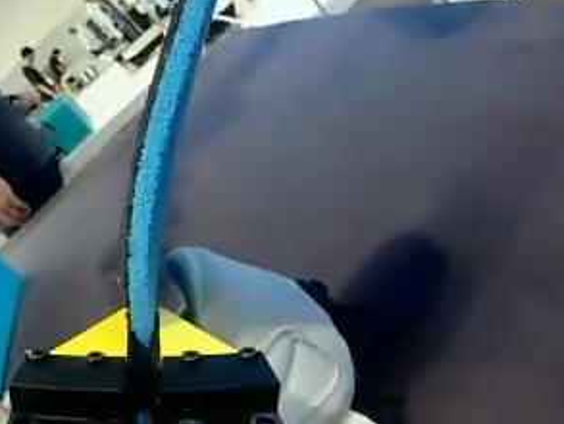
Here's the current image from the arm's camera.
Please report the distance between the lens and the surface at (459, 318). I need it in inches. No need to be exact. Looks like 7 in.
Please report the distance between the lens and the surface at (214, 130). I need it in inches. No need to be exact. Looks like 21 in.
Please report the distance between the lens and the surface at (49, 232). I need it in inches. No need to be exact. Looks like 25 in.
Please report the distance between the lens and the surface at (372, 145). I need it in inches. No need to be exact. Looks like 12 in.
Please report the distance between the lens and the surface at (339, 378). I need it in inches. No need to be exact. Looks like 6 in.
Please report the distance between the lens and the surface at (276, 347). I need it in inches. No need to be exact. Looks like 5 in.
